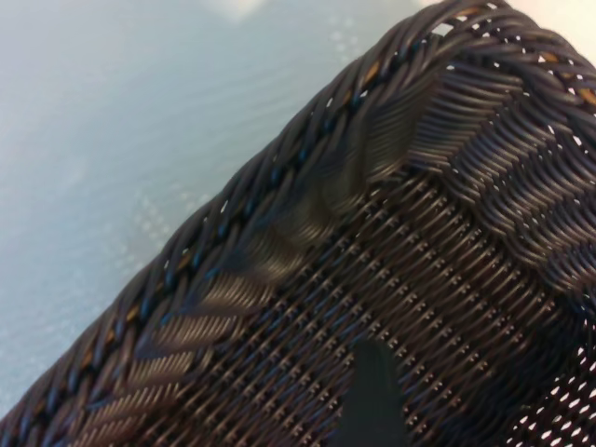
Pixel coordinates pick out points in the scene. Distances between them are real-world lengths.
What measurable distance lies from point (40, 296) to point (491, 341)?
247 mm

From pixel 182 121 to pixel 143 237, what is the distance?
0.215ft

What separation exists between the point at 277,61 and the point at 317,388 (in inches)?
7.06

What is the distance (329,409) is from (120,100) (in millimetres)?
202

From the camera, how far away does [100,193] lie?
255 mm

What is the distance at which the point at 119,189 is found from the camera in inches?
10.06

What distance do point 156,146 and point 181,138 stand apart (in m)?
0.013

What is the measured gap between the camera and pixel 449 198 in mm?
262

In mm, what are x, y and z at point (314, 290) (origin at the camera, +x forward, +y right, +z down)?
(262, 6, 43)

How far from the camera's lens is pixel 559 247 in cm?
25.8

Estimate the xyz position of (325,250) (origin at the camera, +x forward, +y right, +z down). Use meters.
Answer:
(0.261, 0.012, 0.021)

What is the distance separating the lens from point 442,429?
27.6 cm

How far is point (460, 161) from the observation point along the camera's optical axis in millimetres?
255

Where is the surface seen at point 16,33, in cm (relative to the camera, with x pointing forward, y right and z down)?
(24.7, -14.6, -9.0)

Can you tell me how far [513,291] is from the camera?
270mm

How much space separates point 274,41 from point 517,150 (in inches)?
5.35

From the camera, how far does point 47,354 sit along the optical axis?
0.261 m

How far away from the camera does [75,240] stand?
25.6cm
